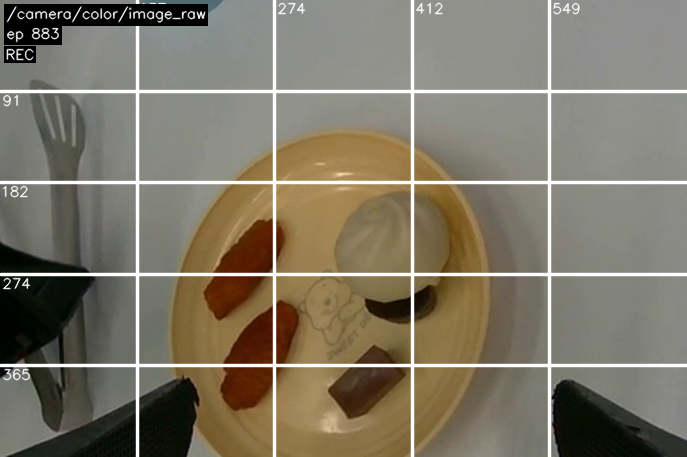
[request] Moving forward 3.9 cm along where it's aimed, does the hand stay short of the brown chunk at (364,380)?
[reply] Yes
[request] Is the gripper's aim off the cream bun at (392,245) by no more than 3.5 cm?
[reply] No
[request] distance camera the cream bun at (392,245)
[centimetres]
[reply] 27.8 cm
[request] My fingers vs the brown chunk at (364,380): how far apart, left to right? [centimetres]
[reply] 0.6 cm left
